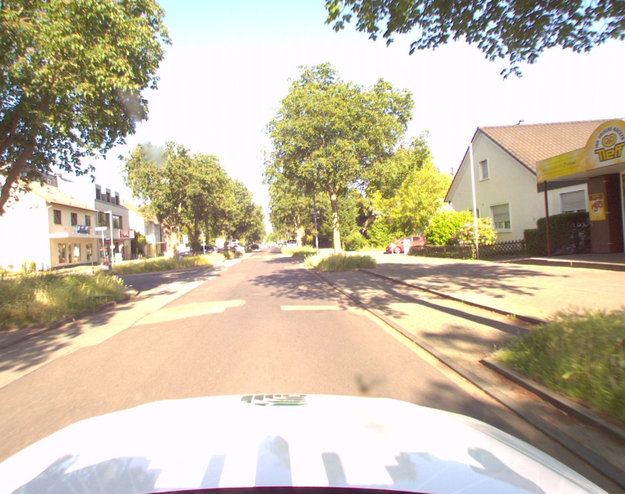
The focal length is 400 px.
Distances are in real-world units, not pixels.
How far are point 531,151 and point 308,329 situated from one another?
18.0 metres

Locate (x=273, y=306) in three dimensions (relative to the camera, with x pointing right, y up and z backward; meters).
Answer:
(-0.98, -1.42, -9.77)

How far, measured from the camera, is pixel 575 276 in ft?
36.3

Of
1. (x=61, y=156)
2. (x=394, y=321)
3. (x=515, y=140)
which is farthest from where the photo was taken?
(x=515, y=140)

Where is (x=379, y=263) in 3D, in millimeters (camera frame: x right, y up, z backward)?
(3352, -847, -21673)

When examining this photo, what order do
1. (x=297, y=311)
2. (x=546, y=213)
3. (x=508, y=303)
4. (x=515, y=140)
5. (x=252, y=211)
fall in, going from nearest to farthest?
1. (x=508, y=303)
2. (x=297, y=311)
3. (x=546, y=213)
4. (x=515, y=140)
5. (x=252, y=211)

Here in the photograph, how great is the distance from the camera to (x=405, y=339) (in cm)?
656

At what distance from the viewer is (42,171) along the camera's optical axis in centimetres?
1290

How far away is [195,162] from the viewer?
127 ft

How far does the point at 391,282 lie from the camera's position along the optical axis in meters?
13.8

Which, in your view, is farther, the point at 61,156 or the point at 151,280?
the point at 151,280

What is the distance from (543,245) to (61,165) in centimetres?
1804

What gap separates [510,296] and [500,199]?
14.8 meters

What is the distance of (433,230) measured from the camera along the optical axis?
24162 mm

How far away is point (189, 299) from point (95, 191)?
40.9m

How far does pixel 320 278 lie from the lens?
17.5 metres

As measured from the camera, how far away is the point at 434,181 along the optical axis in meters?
39.1

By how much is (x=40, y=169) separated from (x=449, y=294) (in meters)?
13.5

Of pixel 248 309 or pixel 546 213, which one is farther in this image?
pixel 546 213

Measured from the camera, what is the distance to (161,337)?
22.1 ft

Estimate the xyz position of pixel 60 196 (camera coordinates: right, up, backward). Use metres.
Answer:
(-26.33, 5.18, -39.25)

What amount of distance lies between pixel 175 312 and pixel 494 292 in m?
7.42

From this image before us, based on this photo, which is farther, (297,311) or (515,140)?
(515,140)
